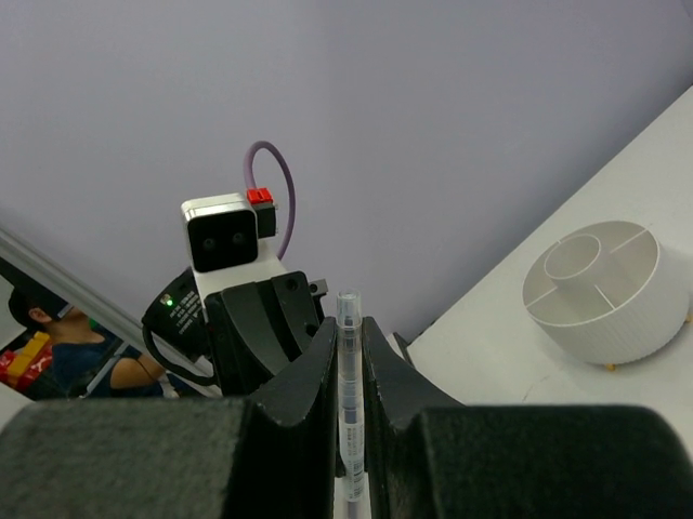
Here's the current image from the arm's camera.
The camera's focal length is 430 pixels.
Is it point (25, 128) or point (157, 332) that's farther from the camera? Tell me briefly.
Point (25, 128) is farther.
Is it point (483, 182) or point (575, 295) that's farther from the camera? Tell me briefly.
Point (483, 182) is farther.
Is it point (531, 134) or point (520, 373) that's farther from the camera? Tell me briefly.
Point (531, 134) is farther.
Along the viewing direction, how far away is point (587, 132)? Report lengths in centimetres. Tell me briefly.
74.3cm.
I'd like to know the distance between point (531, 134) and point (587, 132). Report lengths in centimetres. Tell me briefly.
The distance is about 10.6cm.
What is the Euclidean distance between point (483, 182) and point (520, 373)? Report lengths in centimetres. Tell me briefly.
35.0cm or so.
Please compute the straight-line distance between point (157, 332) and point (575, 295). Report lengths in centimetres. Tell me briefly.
About 40.4cm.
